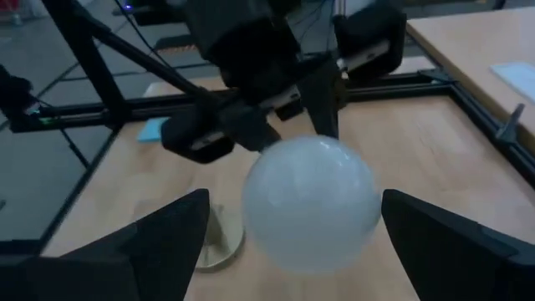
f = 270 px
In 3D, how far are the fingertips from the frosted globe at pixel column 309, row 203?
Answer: About 0.011 m straight-line.
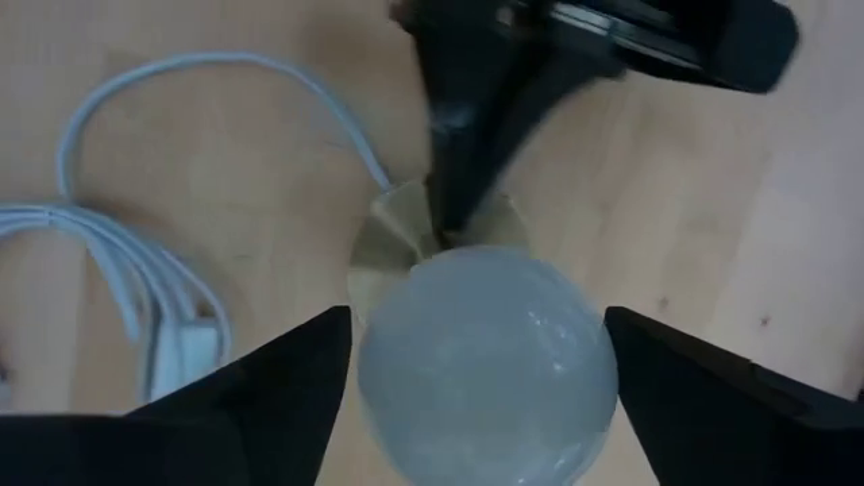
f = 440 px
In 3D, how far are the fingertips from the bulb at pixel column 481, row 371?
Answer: About 0.016 m straight-line.
